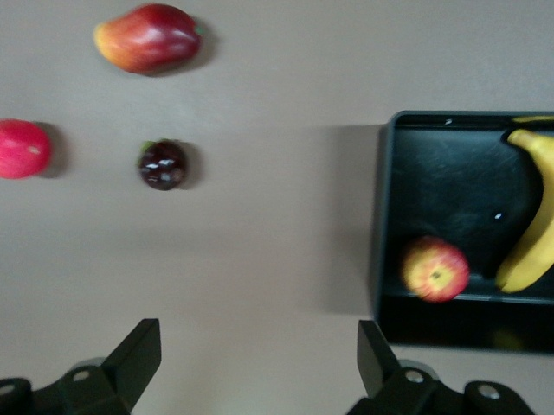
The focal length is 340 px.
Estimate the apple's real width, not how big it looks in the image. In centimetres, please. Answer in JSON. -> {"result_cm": 7.4}
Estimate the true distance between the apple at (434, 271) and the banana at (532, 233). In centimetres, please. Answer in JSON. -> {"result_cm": 13.0}
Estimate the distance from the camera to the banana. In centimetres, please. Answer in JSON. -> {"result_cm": 38.5}
